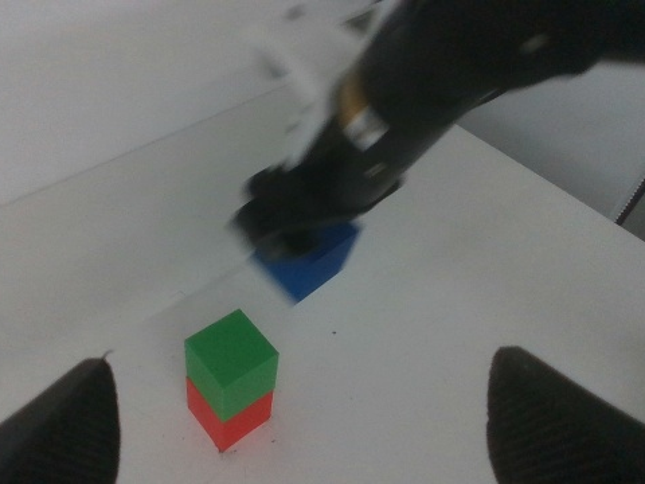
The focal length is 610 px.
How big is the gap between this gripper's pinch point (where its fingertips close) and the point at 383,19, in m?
0.18

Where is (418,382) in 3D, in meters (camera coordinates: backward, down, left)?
(-0.550, 0.126, -0.086)

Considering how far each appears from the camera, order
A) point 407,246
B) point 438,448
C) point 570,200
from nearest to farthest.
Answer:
point 438,448 < point 407,246 < point 570,200

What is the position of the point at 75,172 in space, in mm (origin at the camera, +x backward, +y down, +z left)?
(-698, -81, 288)

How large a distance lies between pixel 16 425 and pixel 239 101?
76.4 centimetres

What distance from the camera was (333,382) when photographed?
0.54 meters

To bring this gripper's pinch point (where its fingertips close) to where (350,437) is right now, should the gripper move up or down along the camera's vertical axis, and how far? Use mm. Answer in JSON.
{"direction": "down", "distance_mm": 134}

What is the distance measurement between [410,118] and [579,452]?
0.568ft

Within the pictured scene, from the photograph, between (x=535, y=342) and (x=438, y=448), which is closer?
(x=438, y=448)

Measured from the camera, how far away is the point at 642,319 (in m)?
0.62

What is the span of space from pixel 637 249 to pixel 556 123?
0.26 m

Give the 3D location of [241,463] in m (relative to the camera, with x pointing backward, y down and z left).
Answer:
(-0.485, 0.178, 0.065)

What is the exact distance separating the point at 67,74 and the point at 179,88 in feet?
0.48

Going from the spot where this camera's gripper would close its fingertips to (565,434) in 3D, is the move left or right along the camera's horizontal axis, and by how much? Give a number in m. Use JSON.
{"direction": "right", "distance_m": 0.038}

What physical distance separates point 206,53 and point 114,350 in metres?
0.38

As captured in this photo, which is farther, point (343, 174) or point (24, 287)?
point (24, 287)

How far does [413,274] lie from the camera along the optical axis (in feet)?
2.08

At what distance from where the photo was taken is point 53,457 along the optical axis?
0.09 meters

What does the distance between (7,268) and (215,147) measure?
0.28 metres

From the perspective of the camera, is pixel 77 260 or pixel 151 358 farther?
pixel 77 260

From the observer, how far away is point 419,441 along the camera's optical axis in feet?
1.68

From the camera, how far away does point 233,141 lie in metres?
0.76

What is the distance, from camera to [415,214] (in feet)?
2.28

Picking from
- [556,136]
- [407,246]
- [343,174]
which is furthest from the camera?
[556,136]

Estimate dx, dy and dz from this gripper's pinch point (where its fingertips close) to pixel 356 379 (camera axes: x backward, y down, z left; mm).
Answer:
(-428, 94, -33)

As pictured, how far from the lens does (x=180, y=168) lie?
71.7 cm

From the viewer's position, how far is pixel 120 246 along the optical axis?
2.063 feet
